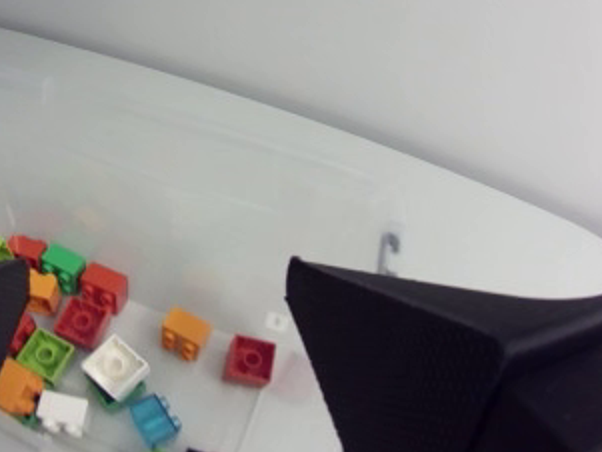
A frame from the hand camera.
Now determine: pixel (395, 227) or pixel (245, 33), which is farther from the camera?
pixel (245, 33)

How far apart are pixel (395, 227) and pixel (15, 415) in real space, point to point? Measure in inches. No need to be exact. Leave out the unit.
10

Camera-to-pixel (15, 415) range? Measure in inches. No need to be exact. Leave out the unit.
9

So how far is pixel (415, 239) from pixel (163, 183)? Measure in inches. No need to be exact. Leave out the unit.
11

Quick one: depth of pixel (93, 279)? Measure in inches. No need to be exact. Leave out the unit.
12

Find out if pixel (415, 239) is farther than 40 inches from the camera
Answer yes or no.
No

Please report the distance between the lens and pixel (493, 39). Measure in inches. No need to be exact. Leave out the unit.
17

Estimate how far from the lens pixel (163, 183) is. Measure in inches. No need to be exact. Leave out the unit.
10

